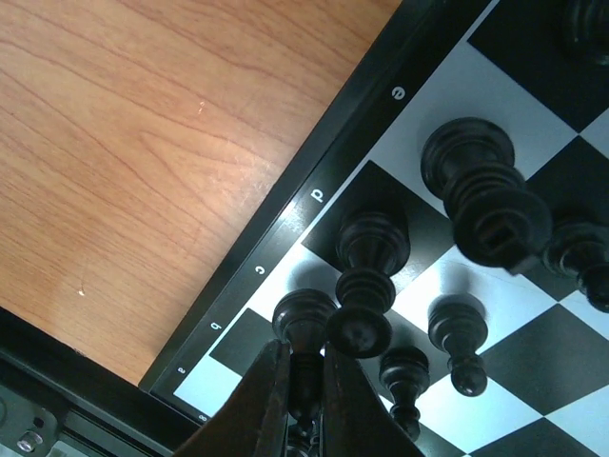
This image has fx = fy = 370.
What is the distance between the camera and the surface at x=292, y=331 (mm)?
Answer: 99 mm
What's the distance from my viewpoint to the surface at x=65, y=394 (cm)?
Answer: 20.9 cm
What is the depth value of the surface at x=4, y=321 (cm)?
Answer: 20.9 cm
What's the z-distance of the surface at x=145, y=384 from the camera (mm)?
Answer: 155 mm
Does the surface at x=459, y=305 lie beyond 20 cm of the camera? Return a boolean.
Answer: false
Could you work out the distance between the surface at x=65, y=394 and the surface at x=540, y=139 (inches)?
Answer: 10.0 in
